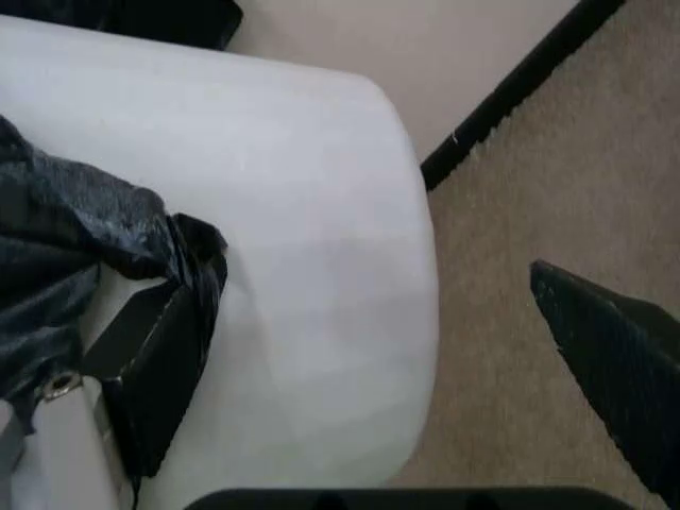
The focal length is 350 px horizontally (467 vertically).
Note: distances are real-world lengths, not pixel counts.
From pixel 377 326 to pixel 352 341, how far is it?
13 mm

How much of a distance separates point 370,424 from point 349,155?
0.294 ft

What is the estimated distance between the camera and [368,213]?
150 mm

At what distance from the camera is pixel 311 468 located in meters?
0.14

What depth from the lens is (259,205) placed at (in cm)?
13.2

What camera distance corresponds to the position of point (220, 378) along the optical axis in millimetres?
123

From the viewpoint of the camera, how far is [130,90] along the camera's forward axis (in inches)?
4.80

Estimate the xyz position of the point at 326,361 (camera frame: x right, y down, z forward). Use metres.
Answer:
(-0.004, 0.032, 0.140)

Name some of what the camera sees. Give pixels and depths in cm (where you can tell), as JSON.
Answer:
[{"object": "bin", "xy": [307, 266], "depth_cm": 13.7}, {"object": "film", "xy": [95, 239]}]

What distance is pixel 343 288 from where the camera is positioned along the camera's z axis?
143 millimetres

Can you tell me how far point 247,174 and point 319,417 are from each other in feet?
0.26

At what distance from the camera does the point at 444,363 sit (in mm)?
549

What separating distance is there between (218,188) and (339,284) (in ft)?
0.18

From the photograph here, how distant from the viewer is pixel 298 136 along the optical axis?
0.14m

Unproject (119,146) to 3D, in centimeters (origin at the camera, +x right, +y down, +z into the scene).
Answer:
(-7.3, -2.8, 11.5)
